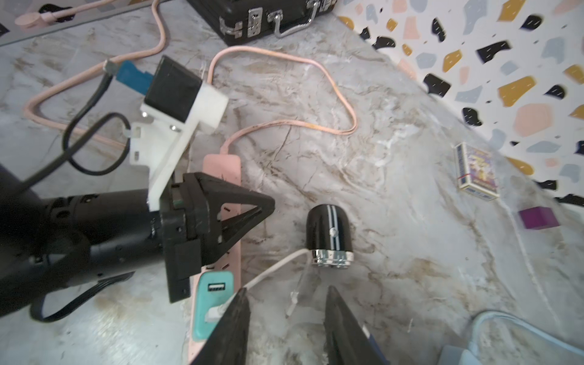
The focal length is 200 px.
(1) can u tell if the teal charger block at (216, 282) is left or right of gripper
Answer in JSON.
Solution: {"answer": "left"}
(2) can u tell if the pink power strip at (222, 166) is left or right of gripper
Answer in JSON.
Solution: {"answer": "left"}
(3) How far away from the viewer does the pink power strip at (222, 166) sit (inches)? Answer in JSON.
Solution: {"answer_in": 10}
(4) What advance is still needed to bring the fingertips level with the teal charger block at (216, 282) (inches)? Answer in JSON.
Solution: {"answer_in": 2}
